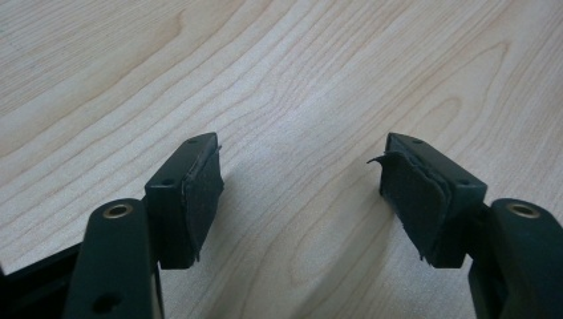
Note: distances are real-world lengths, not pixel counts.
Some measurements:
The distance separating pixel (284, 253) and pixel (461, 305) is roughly fifty-eight millimetres.
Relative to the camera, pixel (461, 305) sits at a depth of ninety-one millimetres.
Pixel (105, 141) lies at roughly one hundred eighteen millimetres from the camera.
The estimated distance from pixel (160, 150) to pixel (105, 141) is twenty-four millimetres.
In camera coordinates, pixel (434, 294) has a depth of ninety-two millimetres.
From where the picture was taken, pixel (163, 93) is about one hundred twenty-nine millimetres away.
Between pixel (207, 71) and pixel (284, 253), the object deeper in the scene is pixel (207, 71).
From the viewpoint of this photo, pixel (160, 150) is one hundred sixteen millimetres away.
